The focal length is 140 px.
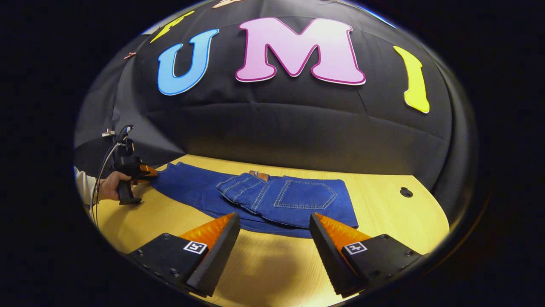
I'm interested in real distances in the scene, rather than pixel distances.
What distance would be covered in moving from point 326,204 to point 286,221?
98 mm

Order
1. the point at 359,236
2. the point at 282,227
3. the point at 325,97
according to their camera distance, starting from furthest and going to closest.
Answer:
1. the point at 325,97
2. the point at 282,227
3. the point at 359,236

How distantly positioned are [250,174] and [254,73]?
1.076ft

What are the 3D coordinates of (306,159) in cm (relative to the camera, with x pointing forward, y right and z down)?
(43.2, 10.7, 0.9)

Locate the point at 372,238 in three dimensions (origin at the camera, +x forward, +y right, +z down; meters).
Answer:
(0.063, 0.075, 0.070)

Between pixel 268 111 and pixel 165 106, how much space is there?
20.02 inches

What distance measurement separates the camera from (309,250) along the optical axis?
172 millimetres

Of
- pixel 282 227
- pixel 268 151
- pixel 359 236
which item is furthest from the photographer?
pixel 268 151

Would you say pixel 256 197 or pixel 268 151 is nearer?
pixel 256 197

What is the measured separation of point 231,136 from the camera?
1.511 ft

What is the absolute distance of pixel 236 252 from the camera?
0.17m

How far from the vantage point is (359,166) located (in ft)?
1.28

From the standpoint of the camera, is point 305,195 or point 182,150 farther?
point 182,150

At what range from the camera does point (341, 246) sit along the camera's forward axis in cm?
7.2

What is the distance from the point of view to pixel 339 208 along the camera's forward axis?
0.24m

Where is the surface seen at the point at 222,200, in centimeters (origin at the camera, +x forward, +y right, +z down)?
(30.5, -12.7, 12.3)

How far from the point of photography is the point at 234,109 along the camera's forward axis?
39.7 centimetres

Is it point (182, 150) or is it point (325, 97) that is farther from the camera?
point (182, 150)

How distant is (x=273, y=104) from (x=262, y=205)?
29.9 centimetres

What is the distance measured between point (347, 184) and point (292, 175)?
177 millimetres

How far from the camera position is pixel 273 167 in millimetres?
480

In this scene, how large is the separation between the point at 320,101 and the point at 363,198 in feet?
1.04

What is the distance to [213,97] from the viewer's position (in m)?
0.39
